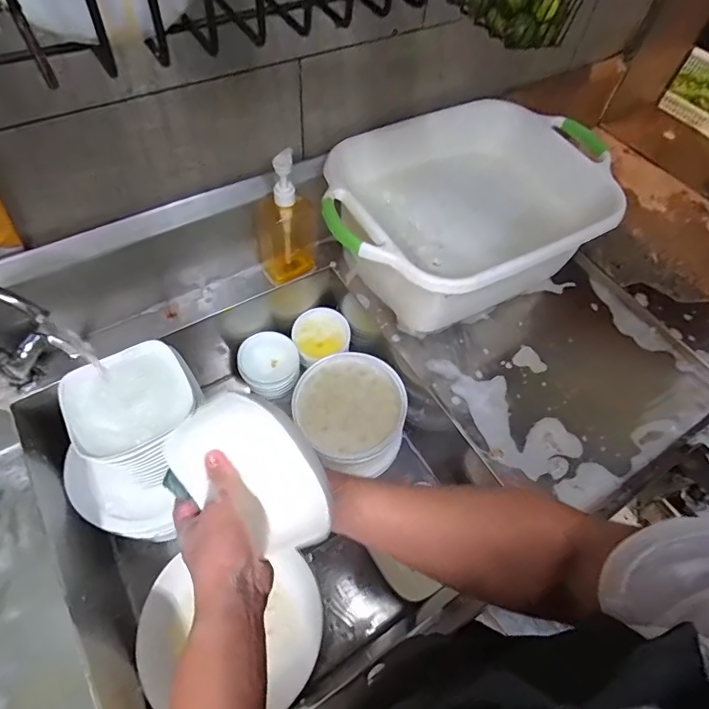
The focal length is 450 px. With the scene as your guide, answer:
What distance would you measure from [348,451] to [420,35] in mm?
632

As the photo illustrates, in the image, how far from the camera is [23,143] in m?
0.503

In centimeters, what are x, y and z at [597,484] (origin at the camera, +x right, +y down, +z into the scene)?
(34.2, 18.3, 62.7)

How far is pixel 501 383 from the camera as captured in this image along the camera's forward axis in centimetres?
70.4

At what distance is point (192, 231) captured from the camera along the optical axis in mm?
718

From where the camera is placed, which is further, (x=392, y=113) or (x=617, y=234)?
(x=617, y=234)

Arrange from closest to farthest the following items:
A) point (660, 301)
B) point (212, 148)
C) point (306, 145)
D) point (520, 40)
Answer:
point (520, 40) → point (212, 148) → point (306, 145) → point (660, 301)

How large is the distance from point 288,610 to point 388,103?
79.5 cm

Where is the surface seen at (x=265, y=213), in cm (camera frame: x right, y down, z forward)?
(-14.3, -22.5, 71.4)

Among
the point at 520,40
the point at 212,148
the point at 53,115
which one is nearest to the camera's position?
the point at 520,40

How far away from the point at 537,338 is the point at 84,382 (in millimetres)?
691

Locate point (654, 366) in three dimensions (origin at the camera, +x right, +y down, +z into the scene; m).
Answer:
(0.504, 0.021, 0.748)

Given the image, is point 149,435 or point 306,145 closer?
point 149,435

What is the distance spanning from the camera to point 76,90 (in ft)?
1.602

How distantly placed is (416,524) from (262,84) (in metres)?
0.579

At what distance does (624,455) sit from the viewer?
65.7 cm

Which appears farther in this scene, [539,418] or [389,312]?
[389,312]

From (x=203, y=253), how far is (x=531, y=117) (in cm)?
59.4

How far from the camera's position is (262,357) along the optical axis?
2.690 feet

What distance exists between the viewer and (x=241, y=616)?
35.8 cm

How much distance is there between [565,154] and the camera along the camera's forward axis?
730 millimetres

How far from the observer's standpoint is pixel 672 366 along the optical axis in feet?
2.454

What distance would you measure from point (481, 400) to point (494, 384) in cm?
4.0
